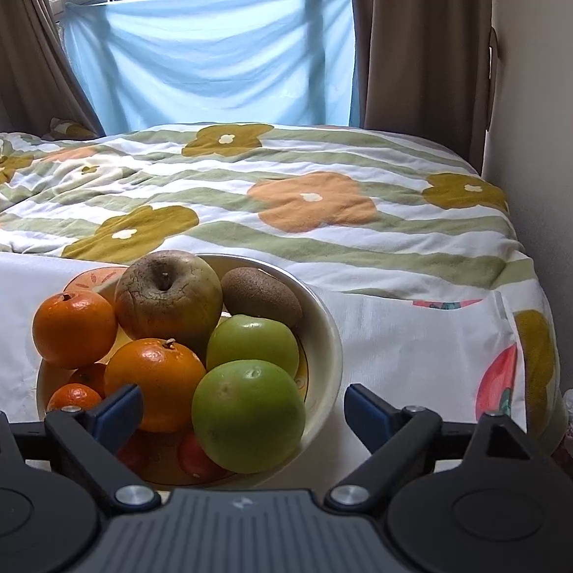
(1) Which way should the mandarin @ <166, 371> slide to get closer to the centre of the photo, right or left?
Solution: Right
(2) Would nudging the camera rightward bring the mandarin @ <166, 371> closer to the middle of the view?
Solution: No
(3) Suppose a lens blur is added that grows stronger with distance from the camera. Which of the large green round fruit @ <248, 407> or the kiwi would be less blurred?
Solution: The large green round fruit
